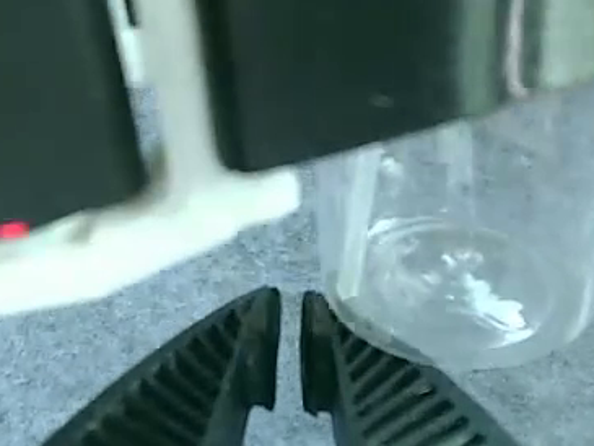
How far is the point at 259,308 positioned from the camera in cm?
12.4

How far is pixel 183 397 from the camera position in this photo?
10.2cm

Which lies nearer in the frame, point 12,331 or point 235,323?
point 235,323

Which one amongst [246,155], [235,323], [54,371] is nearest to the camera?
[246,155]

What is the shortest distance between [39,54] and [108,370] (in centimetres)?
17.1

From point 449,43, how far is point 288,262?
6.86 inches

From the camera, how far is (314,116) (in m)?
0.057

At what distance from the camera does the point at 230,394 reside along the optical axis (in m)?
0.106

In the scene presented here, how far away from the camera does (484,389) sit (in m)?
0.197

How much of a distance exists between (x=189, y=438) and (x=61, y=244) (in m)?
0.040

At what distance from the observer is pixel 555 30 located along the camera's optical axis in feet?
0.192

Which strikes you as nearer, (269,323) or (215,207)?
(215,207)

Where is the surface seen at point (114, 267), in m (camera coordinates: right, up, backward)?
(-0.016, -0.004, -0.066)

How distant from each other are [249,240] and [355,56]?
18.1 cm

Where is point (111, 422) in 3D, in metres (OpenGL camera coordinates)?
(-0.023, -0.025, -0.095)

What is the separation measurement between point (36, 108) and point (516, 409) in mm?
166

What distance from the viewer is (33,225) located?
0.062 meters

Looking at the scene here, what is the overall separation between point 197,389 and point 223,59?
0.061 meters

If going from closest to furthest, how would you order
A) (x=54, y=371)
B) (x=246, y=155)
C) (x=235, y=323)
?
(x=246, y=155)
(x=235, y=323)
(x=54, y=371)

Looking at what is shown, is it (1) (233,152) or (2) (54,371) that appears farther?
(2) (54,371)

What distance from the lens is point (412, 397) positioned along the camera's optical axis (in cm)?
9.9

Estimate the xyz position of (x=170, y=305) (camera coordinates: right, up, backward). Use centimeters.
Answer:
(-3.8, -2.4, -22.4)

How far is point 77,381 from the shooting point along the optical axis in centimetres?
21.3
